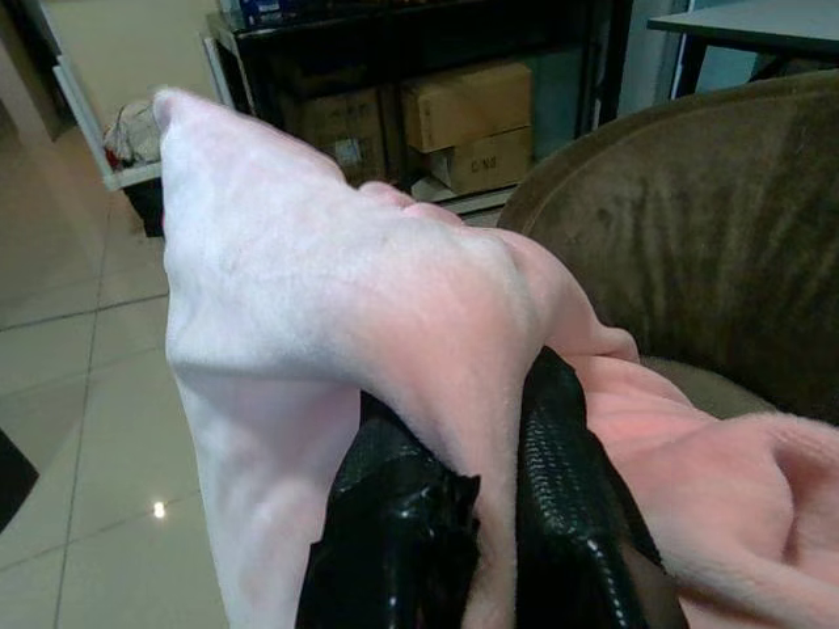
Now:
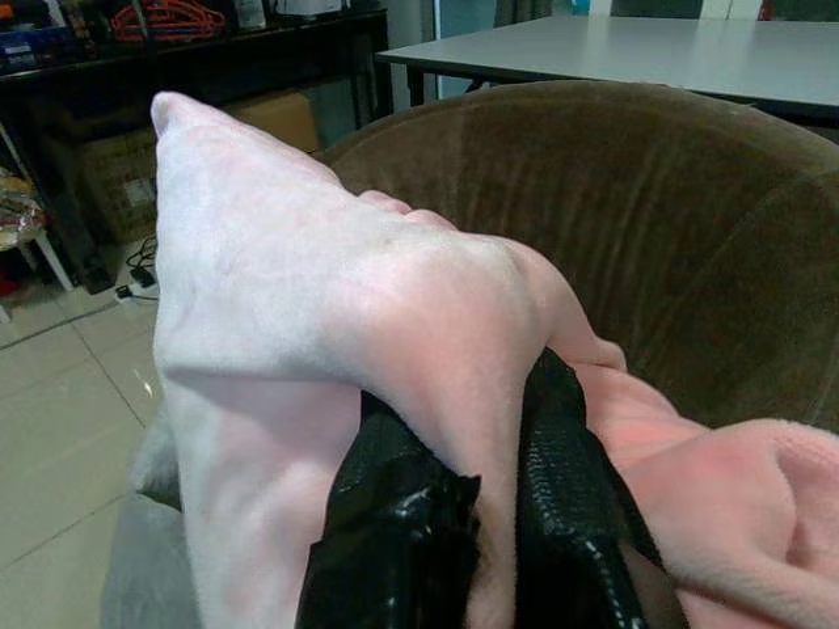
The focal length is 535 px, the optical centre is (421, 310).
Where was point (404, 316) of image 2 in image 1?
moved
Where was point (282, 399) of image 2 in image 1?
moved
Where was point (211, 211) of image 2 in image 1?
moved
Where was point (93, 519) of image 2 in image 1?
hidden
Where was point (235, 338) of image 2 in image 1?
moved
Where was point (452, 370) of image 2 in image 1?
moved
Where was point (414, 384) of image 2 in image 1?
moved
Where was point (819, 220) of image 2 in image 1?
out of view
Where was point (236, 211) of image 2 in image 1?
moved
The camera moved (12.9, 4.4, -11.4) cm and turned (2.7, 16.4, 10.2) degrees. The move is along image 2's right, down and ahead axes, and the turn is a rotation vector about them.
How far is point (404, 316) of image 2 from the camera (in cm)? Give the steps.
Same point in image 1: it moved, so can't triangulate
Depth: about 6.4 cm
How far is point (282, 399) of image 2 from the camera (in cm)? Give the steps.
Same point in image 1: it moved, so can't triangulate
Depth: about 11.0 cm
